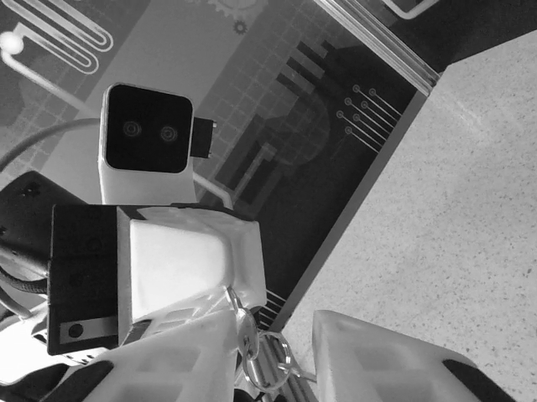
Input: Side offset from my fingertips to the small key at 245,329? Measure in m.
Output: To line the gripper up with the small key at 245,329, it needs to move 0.008 m to the left.
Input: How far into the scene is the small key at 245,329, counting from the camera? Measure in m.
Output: The distance between the lens and the small key at 245,329 is 0.089 m.
